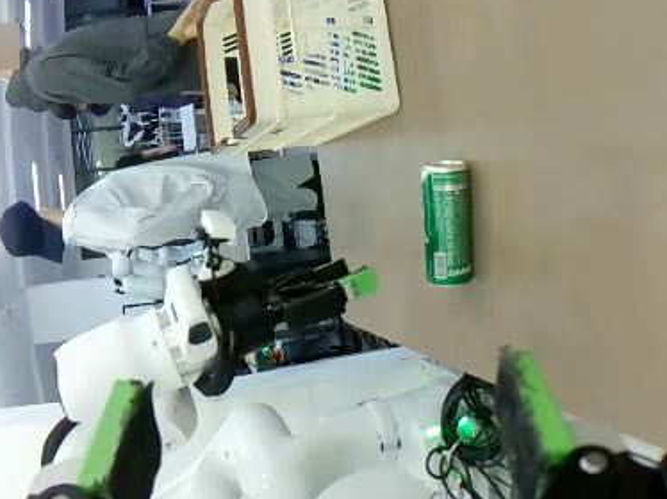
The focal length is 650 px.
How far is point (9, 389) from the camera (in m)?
4.199
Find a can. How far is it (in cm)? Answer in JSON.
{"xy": [450, 221], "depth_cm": 67.0}
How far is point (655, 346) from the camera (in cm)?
44.1
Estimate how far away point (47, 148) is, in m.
5.281
